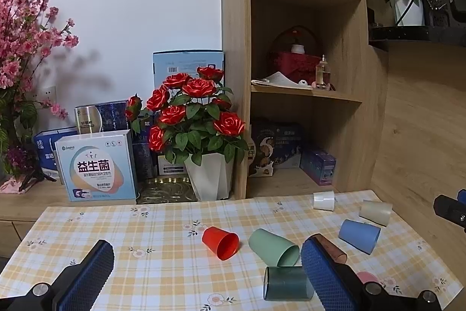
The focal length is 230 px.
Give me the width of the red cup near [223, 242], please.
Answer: roughly 5.6 cm
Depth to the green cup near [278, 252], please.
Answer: roughly 43.9 cm
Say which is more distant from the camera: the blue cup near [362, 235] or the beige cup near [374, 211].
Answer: the beige cup
